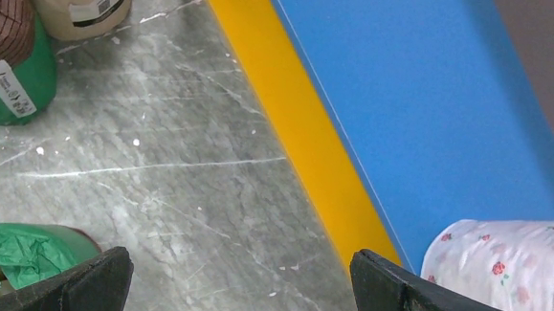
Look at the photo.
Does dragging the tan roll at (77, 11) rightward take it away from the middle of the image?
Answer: No
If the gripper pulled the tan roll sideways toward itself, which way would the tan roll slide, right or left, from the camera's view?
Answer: Right
